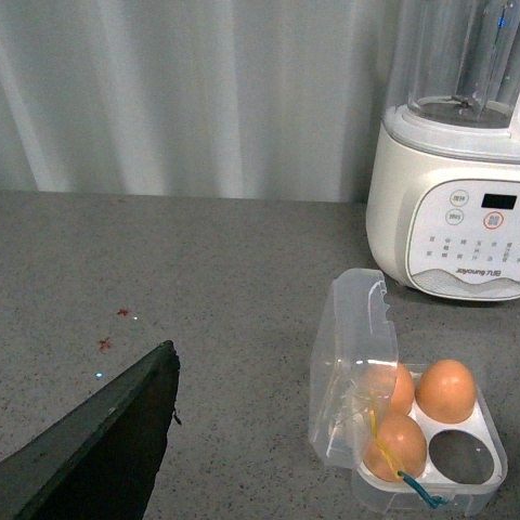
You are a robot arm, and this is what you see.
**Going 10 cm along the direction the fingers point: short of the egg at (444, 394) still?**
yes

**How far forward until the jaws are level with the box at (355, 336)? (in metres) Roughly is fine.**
approximately 0.10 m

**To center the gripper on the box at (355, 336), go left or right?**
right

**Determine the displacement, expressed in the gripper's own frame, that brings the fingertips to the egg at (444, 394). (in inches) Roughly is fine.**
right: 3 in; down: 7 in; forward: 6 in

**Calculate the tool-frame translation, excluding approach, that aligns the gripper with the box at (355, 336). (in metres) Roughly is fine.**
right: 0.01 m; down: 0.08 m

